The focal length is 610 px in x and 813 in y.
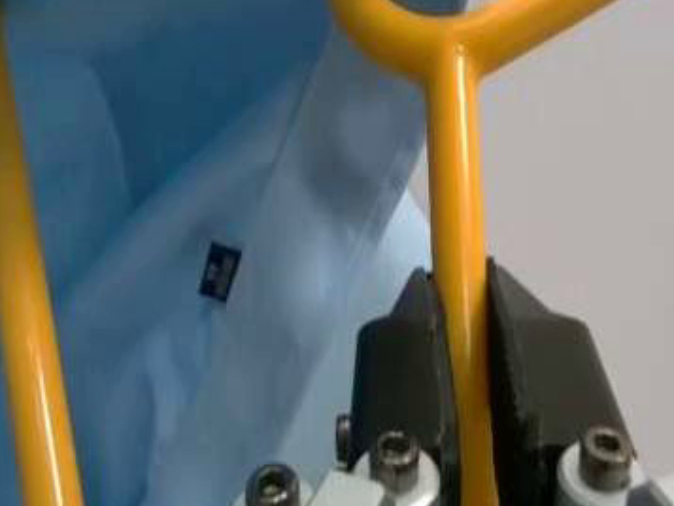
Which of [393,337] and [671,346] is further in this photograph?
[671,346]

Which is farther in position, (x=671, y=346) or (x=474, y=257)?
(x=671, y=346)

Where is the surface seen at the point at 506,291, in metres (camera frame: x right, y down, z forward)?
(0.034, 0.005, 0.119)

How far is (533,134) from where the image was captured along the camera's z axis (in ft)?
1.864

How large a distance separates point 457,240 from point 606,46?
0.490 meters

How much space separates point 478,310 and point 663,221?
48.9 centimetres

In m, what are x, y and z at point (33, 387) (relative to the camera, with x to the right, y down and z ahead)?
(-0.064, 0.021, 0.136)

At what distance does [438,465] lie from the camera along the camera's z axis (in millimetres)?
91

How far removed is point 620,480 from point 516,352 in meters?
0.027

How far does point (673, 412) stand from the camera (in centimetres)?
52.9

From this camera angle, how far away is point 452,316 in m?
0.122

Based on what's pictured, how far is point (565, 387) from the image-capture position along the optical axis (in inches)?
3.89

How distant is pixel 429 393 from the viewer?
100 millimetres

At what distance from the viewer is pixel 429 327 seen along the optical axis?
113 mm

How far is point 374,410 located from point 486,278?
39 mm

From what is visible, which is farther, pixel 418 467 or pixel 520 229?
pixel 520 229

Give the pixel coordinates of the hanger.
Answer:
(455, 144)

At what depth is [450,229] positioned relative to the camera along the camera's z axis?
0.411 feet
